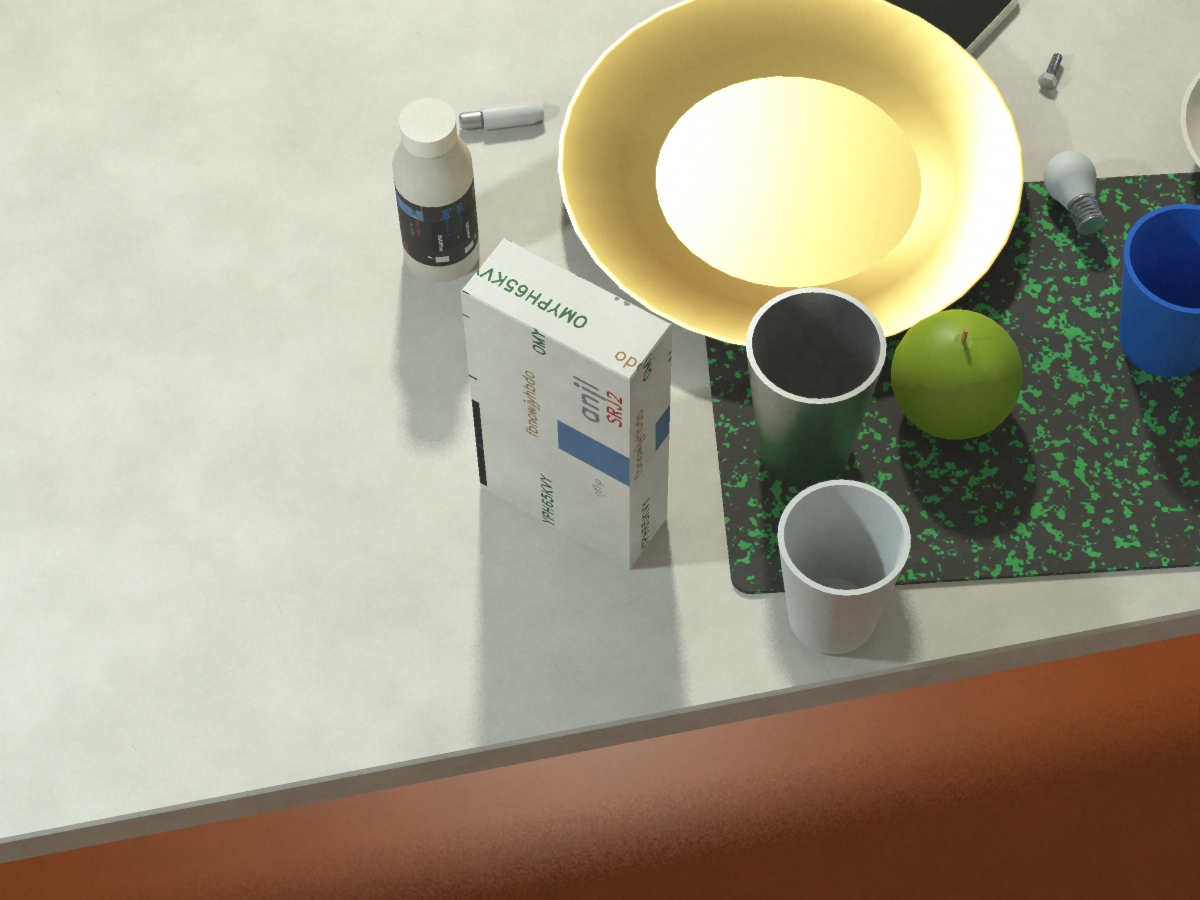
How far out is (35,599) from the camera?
4.208ft

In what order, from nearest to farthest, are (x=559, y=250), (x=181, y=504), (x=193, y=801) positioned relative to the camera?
(x=193, y=801), (x=181, y=504), (x=559, y=250)

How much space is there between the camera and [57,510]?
1.311 m

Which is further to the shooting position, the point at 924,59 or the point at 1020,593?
the point at 924,59

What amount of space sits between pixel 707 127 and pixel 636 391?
329 mm

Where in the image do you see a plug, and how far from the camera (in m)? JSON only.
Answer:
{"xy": [503, 116], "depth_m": 1.433}

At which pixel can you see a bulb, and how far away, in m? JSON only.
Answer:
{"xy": [1075, 189], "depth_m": 1.382}

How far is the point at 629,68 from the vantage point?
143.9 cm

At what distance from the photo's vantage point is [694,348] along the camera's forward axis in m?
1.361

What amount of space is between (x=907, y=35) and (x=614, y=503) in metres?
0.385

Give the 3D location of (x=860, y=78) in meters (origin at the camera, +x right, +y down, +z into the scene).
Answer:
(0.154, -0.219, 1.448)

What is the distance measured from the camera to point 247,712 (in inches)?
49.11

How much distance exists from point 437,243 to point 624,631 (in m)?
0.247

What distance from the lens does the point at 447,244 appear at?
135.7 centimetres

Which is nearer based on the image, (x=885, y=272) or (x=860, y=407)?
(x=860, y=407)

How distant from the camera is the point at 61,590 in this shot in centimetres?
128.5

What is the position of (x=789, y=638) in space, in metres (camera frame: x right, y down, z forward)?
(0.098, 0.097, 1.266)

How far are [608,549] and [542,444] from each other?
0.081 meters

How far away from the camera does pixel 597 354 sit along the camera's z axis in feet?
3.742
